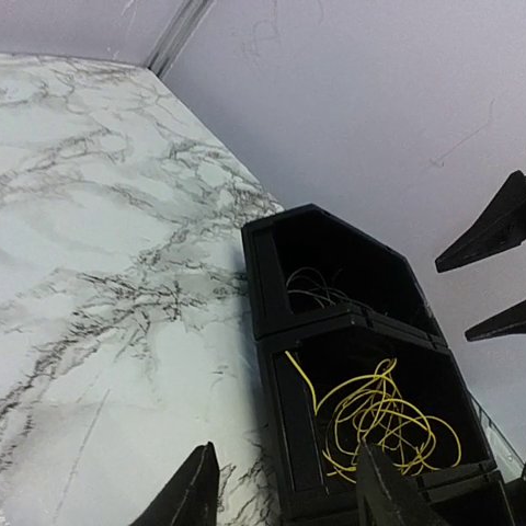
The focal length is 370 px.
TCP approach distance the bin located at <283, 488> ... 5 centimetres.
